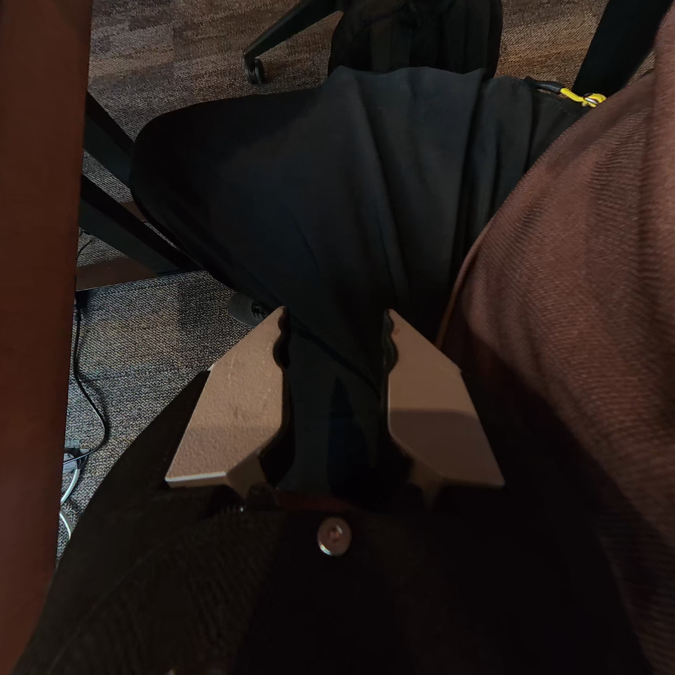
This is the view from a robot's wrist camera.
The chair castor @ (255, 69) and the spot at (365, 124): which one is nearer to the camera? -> spot at (365, 124)
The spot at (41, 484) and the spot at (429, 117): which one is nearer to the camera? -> spot at (41, 484)
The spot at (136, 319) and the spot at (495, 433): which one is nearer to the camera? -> spot at (495, 433)
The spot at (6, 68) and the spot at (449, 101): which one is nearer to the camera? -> spot at (6, 68)
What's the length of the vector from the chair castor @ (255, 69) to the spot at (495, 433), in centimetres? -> 121.4
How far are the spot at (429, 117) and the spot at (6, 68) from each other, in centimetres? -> 18.6
